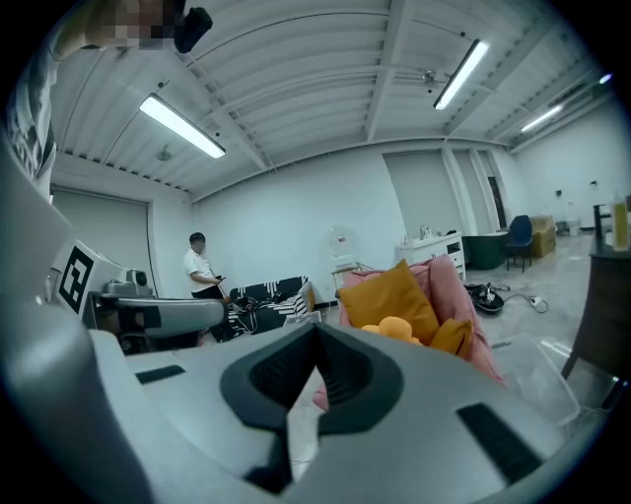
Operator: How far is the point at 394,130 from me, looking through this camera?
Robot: ~2.15 m
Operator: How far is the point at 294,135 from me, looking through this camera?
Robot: ~2.03 m
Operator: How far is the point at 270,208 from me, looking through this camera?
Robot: ~2.58 m
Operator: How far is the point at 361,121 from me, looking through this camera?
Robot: ~1.93 m
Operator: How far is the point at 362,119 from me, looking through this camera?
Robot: ~1.89 m
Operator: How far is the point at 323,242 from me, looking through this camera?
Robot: ~2.49 m
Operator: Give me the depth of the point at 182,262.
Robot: ~2.28 m
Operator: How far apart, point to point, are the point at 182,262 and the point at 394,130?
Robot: ~4.73 m
